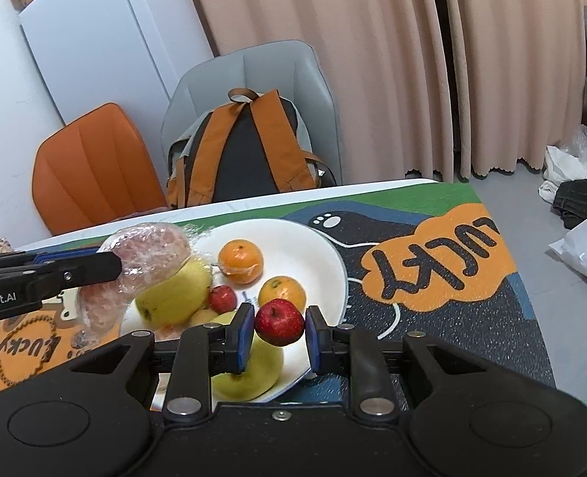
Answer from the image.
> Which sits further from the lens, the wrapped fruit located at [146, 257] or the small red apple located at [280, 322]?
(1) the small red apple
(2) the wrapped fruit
2
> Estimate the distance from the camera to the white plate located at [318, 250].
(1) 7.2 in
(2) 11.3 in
2
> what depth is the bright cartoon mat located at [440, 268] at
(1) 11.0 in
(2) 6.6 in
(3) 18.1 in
1
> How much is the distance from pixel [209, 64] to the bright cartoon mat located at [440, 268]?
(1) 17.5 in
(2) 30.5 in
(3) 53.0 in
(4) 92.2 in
2
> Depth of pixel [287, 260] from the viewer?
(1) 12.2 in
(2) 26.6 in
1
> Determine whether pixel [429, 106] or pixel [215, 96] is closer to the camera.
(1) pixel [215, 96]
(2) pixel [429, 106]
1
